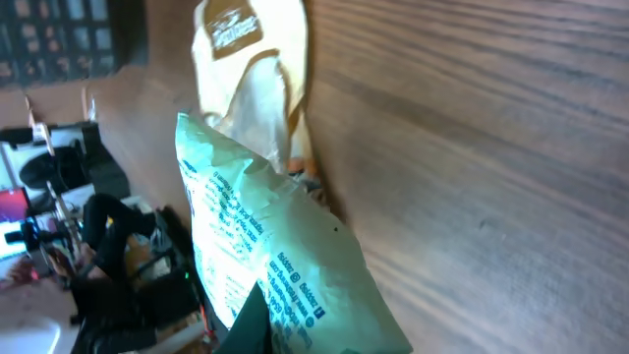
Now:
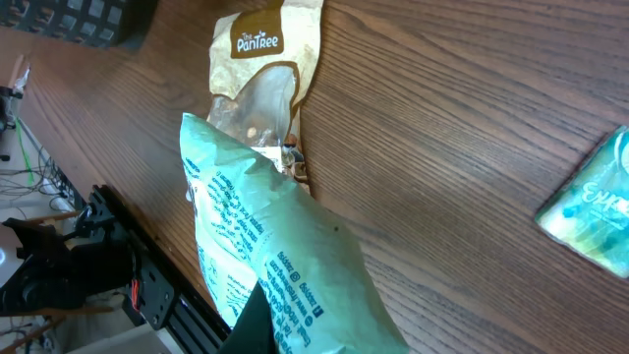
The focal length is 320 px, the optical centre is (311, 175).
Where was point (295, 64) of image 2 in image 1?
[279, 52]
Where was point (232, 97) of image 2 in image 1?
[223, 114]
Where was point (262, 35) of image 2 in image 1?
[236, 20]
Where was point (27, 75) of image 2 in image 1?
[93, 105]
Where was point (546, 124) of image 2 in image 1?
out of view
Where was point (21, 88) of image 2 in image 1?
[94, 118]
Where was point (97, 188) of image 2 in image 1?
[159, 211]
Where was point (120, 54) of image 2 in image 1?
[137, 71]
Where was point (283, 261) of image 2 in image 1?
moved
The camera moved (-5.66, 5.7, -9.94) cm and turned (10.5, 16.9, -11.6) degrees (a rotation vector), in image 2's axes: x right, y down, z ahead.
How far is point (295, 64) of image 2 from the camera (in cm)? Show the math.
In image 1: (279, 52)
Lens distortion: small
Corrected for the turn = (279, 52) rotated by (-10.5, -16.9, 11.6) degrees = (204, 97)
Shift in x = 204 − 295 = -91 px
Pixels from centre = 204 − 311 = -107 px
Depth = (focal length × move right − pixels from centre × move ahead) / shift = (320 × (-5.66) − (-107) × (-9.94)) / (-91) = (-1811.2 − 1063.58) / (-91) = -2874.78 / (-91) = 31.6 cm
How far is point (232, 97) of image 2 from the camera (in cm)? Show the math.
In image 1: (223, 114)
Lens distortion: small
Corrected for the turn = (223, 114) rotated by (-10.5, -16.9, 11.6) degrees = (124, 141)
Shift in x = 124 − 232 = -108 px
Pixels from centre = 124 − 311 = -187 px
Depth = (focal length × move right − pixels from centre × move ahead) / shift = (320 × (-5.66) − (-187) × (-9.94)) / (-108) = (-1811.2 − 1858.78) / (-108) = -3669.98 / (-108) = 34.0 cm
